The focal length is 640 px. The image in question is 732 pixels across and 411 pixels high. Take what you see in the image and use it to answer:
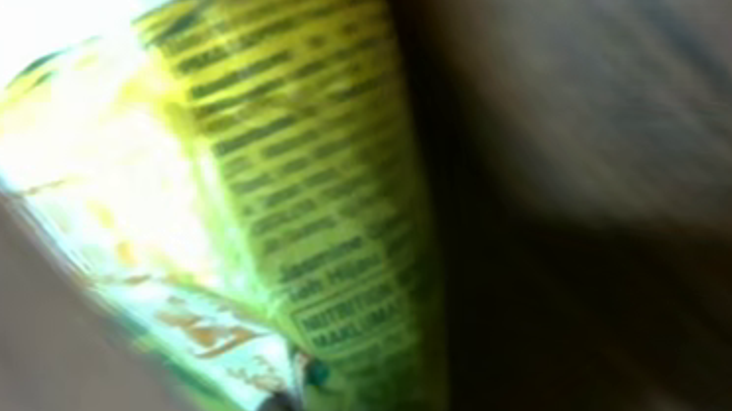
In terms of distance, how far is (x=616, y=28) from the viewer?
0.244 ft

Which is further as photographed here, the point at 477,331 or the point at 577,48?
the point at 477,331

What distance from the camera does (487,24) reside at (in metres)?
0.082

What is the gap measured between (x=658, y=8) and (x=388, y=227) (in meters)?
0.039

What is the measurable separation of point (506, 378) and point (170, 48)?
0.071 meters

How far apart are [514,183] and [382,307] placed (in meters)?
0.026

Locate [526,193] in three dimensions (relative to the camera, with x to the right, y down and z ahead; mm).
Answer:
(22, -2, 89)

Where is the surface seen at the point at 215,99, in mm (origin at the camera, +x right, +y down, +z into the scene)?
(-19, -13, 79)

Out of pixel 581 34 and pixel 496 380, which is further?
pixel 496 380

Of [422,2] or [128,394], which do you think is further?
[128,394]

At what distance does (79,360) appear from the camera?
0.612 feet

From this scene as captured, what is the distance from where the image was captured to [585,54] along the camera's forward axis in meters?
0.077

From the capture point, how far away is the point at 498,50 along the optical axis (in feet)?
0.272

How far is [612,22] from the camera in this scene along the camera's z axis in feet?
0.244

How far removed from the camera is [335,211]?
7.8cm

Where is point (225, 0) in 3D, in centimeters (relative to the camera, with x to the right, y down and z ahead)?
(-1.8, -2.5, 7.9)

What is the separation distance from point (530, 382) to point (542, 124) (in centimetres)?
4.2

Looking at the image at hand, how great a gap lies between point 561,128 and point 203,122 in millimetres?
46

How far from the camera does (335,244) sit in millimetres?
78

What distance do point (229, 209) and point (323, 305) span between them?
0.017m

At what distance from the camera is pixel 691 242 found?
80 millimetres

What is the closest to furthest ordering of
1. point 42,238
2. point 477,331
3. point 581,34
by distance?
point 581,34 → point 477,331 → point 42,238

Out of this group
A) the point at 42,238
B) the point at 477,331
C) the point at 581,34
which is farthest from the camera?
the point at 42,238
